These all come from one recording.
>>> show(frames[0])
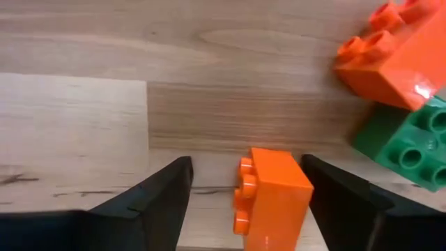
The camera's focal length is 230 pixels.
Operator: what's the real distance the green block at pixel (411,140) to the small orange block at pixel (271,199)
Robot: 2 in.
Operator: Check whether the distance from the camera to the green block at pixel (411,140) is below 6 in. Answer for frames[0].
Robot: Yep.
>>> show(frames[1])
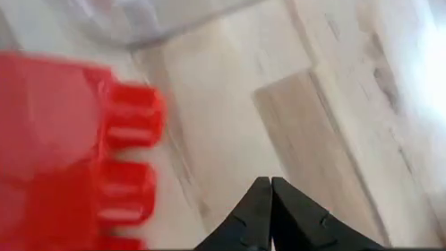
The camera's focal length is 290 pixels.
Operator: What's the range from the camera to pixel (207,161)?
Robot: 6 in.
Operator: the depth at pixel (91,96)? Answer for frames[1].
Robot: 4 in.
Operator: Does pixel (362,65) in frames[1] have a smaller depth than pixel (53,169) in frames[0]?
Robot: Nope.
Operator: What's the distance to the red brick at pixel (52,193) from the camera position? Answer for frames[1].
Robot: 4 in.
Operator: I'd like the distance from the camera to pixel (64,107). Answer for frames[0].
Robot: 4 in.
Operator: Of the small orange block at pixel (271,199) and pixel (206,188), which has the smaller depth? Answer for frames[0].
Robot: The small orange block at pixel (271,199).
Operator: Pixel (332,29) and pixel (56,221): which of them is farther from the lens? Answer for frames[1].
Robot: Pixel (332,29).
